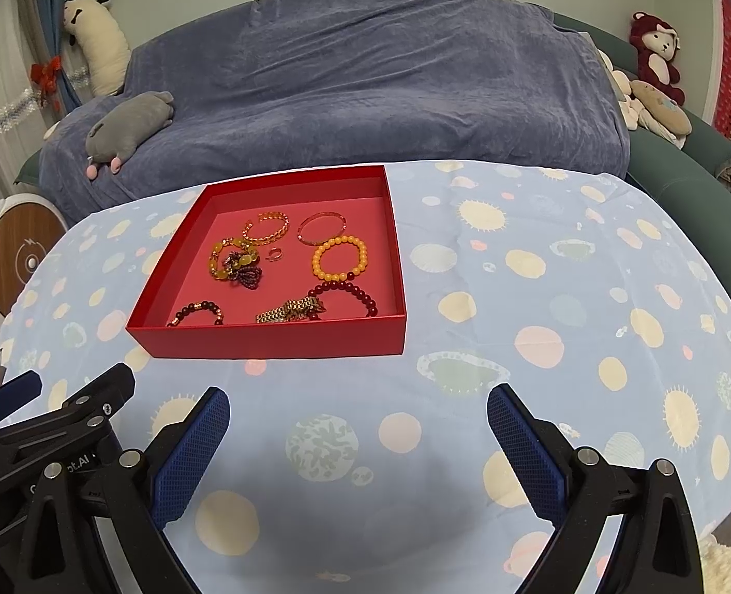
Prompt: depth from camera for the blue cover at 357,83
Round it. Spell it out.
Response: ninety-seven centimetres

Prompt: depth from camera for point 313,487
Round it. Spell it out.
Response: eighteen centimetres

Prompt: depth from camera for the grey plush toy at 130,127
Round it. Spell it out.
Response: eighty-two centimetres

